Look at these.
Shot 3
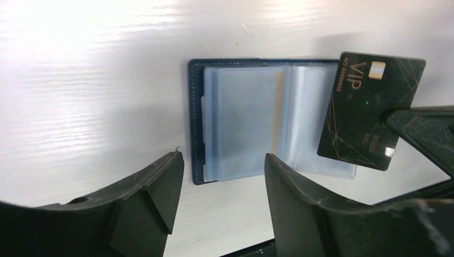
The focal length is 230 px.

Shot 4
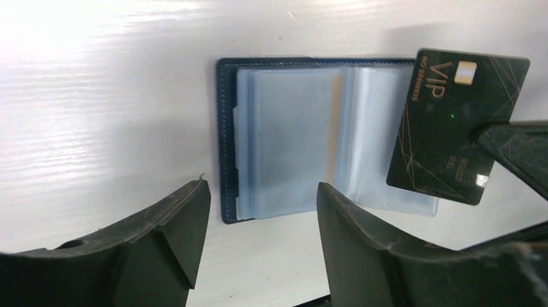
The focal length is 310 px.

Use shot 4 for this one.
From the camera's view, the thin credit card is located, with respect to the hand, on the right.
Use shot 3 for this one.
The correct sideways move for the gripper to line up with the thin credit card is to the right.
